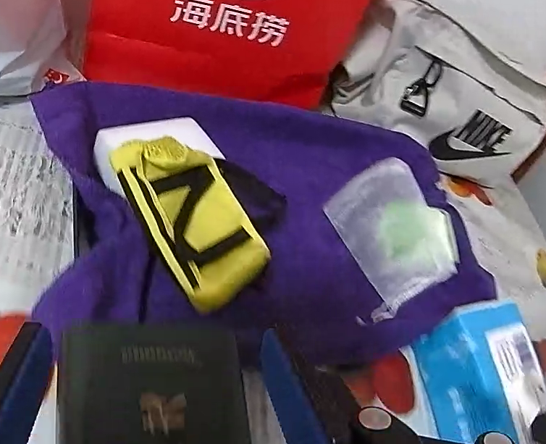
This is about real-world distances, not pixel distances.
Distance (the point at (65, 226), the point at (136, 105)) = 4.4 in
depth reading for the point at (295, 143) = 15.7 in
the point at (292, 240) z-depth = 13.1 in
